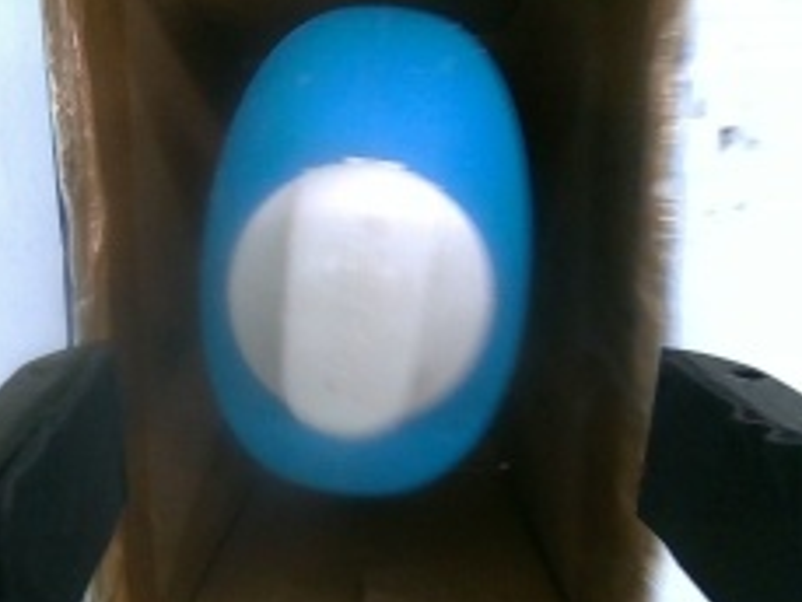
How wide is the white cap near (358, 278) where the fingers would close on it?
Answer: 3 centimetres
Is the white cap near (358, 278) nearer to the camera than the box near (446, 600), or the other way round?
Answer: the white cap
